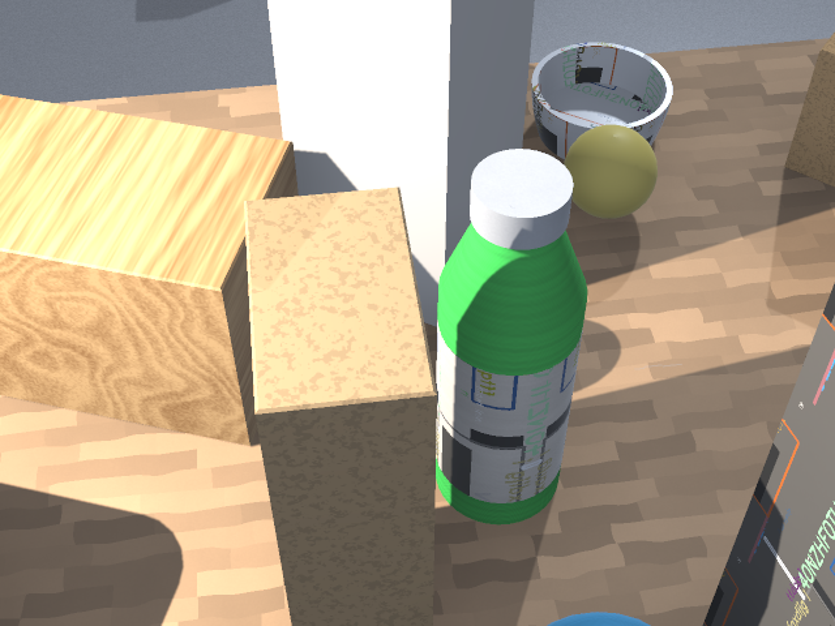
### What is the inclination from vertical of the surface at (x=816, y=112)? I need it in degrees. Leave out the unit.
0

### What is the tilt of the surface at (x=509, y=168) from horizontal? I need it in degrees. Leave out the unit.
0

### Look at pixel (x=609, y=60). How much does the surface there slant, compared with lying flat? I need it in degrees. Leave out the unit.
83

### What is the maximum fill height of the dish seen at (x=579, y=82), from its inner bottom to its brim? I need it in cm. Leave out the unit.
2.1

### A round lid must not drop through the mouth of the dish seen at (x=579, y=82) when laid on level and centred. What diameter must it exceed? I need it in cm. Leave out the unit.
6.2

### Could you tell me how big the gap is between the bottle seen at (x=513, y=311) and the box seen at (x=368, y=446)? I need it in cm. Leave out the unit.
1.8

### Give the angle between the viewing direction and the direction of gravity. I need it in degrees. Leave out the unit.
41

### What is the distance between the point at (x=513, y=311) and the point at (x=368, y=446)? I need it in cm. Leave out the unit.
9.2

